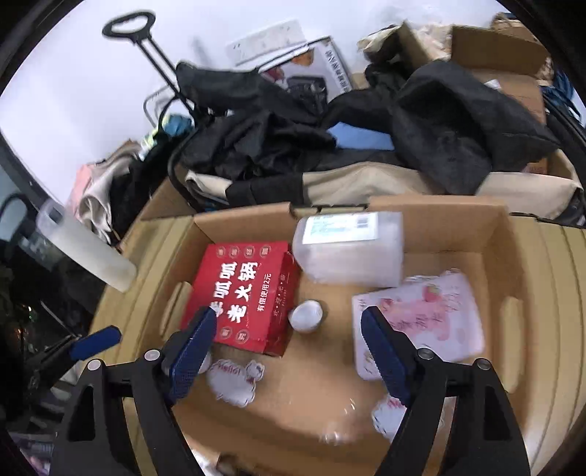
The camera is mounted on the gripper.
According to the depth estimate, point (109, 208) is 0.445 m from the camera.
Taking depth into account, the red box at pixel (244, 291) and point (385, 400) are 0.154 m apart.
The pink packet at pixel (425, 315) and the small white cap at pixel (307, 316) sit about 0.098 m from each other.
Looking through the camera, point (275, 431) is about 0.147 m away.
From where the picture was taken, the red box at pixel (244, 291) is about 0.200 m away.
